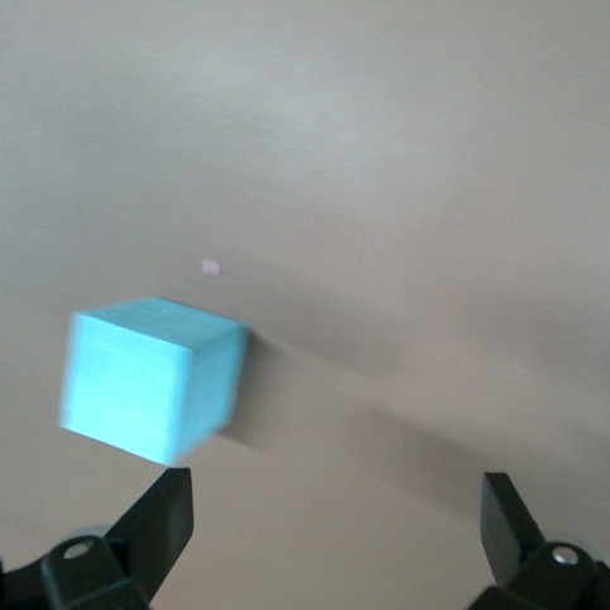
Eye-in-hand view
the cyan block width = 8.7 centimetres.
